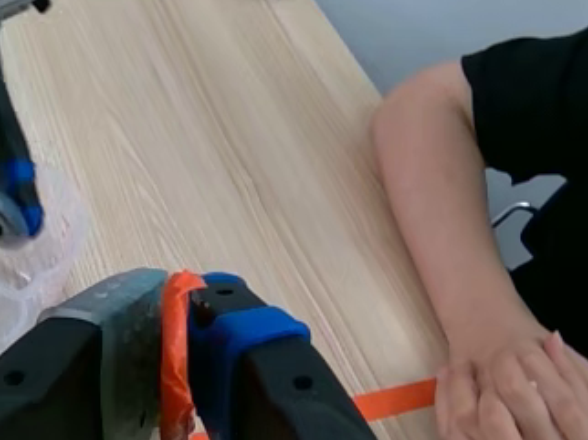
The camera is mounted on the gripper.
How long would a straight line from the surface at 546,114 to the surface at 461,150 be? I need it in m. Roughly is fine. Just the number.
0.08
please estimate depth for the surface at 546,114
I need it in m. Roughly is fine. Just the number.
0.62
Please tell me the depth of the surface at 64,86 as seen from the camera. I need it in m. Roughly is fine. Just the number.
0.58
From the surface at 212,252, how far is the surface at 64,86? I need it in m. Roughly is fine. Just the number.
0.19
